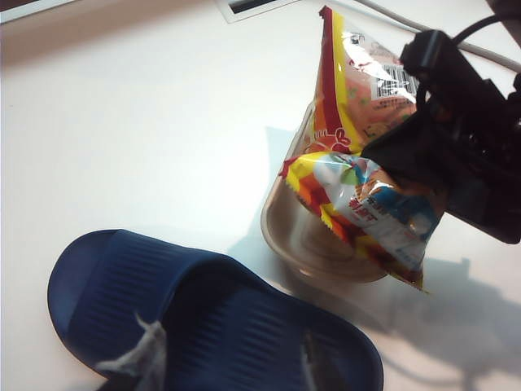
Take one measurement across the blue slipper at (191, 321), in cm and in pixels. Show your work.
Actual size ~ 27.3 cm
Edges: (49, 286), (382, 369)
Size in the image = sqrt((382 - 49)**2 + (369 - 286)**2) = 343 px
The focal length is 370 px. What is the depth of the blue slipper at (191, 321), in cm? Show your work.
Distance from the camera = focal length * actual size / size in the image = 370 * 27.3 / 343 = 29.4 cm
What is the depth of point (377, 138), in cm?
21.2
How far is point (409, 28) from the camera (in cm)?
46.5
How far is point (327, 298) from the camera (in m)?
0.314
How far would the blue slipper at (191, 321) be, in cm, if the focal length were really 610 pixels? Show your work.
Distance from the camera = focal length * actual size / size in the image = 610 * 27.3 / 343 = 48.6 cm
